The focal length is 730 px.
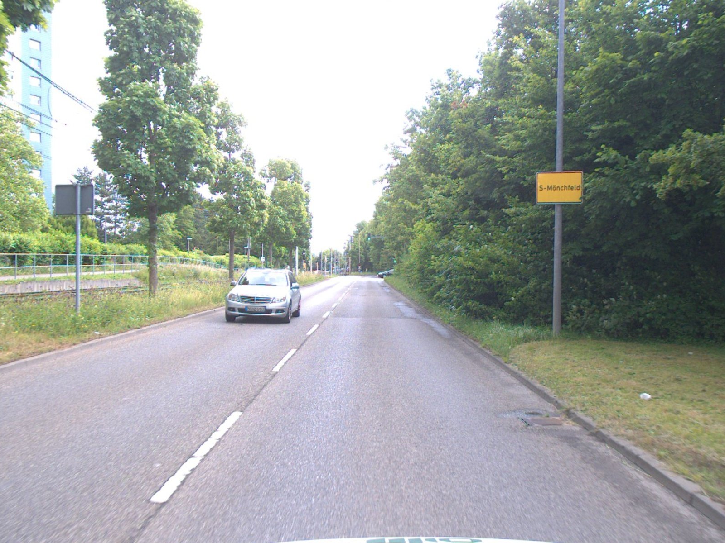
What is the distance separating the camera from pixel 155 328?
17018mm

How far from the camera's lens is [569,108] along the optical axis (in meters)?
16.0

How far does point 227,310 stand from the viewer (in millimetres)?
25107

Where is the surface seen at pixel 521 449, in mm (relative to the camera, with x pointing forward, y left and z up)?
(6278, -1375, -1461)

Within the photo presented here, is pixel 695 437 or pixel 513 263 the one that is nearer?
pixel 695 437

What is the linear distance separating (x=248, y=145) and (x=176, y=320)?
59.9 ft

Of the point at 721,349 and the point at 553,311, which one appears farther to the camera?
the point at 553,311

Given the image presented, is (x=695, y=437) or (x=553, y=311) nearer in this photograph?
(x=695, y=437)

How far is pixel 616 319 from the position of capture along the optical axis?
14.3 m

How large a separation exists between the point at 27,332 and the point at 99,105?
34.2 feet

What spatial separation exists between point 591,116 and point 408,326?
23.1ft

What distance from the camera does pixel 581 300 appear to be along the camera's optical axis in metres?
15.3

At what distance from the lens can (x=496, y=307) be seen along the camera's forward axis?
16.8 meters

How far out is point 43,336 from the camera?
12.8 meters

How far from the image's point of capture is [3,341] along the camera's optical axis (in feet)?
38.6

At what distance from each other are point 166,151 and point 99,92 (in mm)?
3656

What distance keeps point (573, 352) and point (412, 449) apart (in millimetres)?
6390

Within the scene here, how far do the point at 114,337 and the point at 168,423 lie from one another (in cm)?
781

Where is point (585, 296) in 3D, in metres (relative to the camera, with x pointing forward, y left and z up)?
(16.03, -4.94, -0.52)

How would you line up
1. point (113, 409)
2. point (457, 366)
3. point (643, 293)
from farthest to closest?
point (643, 293)
point (457, 366)
point (113, 409)

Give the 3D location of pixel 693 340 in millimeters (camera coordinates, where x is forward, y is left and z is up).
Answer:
(13857, -6352, -1262)

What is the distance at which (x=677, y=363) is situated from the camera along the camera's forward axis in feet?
35.0

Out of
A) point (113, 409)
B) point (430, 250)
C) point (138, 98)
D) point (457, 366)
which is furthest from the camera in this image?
point (430, 250)
